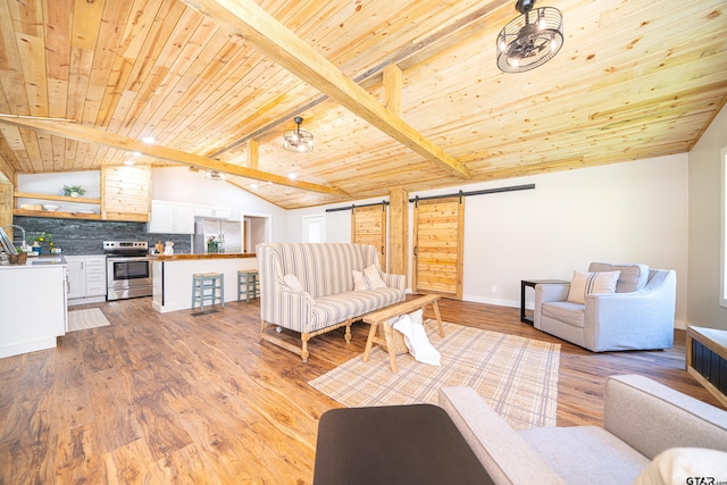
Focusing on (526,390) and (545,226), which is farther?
(545,226)

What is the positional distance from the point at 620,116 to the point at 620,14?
137cm

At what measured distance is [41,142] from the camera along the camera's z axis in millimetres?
3596

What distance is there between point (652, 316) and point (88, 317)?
7339mm

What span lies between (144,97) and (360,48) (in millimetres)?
2451

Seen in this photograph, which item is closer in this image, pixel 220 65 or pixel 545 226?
pixel 220 65

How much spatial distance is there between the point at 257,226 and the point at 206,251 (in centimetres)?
232

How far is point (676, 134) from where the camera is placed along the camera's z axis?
3.11 meters

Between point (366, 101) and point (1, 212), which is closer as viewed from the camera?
point (366, 101)

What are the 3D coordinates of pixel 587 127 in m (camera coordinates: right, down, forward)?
(2.82, -1.44, 3.21)

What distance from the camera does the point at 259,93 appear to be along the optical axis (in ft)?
10.3

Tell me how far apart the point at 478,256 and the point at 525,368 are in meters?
2.89

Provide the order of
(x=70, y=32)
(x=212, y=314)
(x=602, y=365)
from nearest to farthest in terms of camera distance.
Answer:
(x=70, y=32) → (x=602, y=365) → (x=212, y=314)

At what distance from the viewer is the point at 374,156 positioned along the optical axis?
468 cm

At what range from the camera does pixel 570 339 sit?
2875 millimetres

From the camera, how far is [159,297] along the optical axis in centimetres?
423

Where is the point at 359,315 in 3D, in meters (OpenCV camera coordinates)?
(-0.05, 0.89, 3.12)

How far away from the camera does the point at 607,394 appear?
3.31ft

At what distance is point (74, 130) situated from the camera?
279 centimetres

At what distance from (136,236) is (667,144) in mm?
9357

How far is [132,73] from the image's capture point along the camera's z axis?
7.87 feet

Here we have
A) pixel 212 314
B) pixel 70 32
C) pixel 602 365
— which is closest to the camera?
pixel 70 32

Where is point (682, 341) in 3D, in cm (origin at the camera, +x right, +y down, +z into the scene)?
(367, 114, 294)
